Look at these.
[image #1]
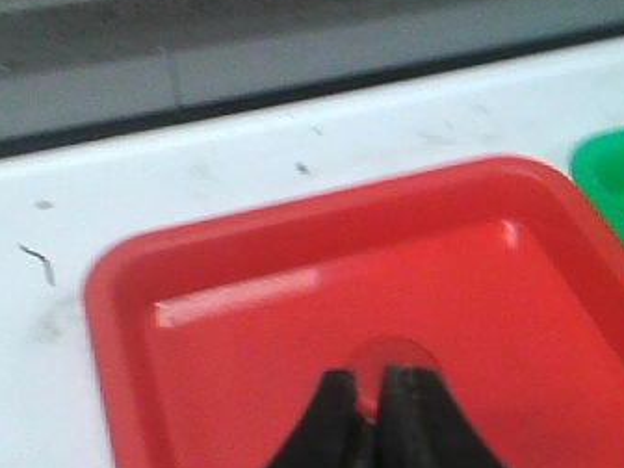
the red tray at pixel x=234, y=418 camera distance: 41.9 centimeters
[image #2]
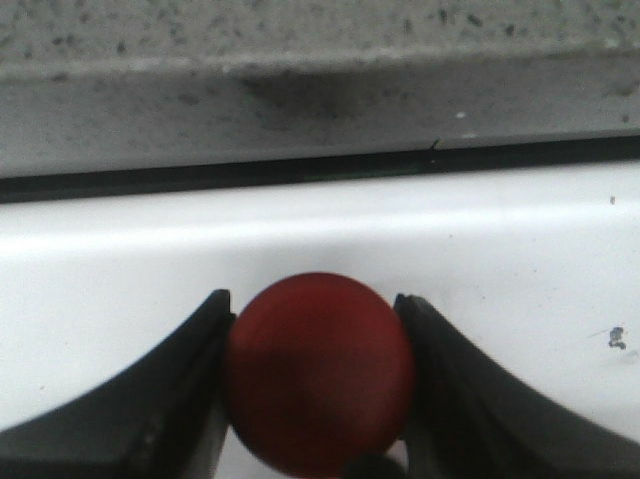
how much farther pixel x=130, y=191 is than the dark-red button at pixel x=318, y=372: 8.6 centimeters
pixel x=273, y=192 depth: 18.2 centimeters
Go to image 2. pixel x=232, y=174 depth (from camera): 18.1 centimeters
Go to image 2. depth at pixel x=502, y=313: 17.2 centimeters
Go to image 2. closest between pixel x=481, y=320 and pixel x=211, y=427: pixel x=211, y=427
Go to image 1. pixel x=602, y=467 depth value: 39.4 centimeters
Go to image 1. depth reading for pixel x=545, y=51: 62.6 centimeters
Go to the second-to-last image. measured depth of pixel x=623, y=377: 42.8 centimeters
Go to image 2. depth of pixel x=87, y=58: 8.6 centimeters
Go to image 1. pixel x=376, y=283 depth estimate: 47.6 centimeters
